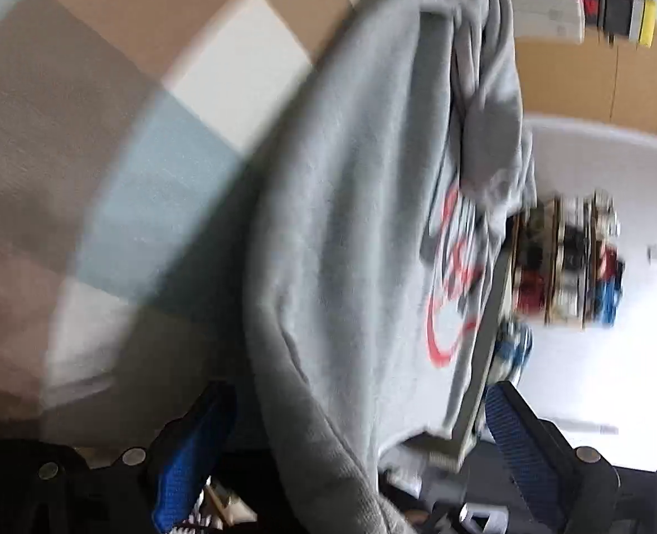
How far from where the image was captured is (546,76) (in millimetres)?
1596

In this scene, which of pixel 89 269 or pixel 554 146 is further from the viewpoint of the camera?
pixel 554 146

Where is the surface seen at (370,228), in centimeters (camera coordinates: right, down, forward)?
(1.7, -1.6, 14.2)

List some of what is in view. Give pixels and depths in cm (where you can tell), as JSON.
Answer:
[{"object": "large grey sweatshirt", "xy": [349, 224], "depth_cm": 13.7}, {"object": "checked cloth", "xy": [109, 107], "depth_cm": 6.5}, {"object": "cluttered shelf", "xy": [566, 263]}]

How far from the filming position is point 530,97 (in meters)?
1.825

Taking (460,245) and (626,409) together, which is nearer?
(460,245)

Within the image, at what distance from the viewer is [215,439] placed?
0.295ft

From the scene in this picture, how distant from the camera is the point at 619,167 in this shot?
1567 millimetres

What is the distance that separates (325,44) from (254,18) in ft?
0.139

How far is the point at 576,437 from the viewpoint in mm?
1195

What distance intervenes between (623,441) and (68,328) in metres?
1.994

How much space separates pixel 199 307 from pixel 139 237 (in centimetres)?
3.2

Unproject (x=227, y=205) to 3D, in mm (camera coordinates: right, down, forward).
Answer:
(-32, -20, 106)

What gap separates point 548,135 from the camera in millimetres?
1881

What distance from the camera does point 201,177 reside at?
9.5 centimetres

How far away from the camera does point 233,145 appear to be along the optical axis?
10.2 cm

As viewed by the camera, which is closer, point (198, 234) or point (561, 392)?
point (198, 234)

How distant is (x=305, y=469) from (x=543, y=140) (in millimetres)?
2472
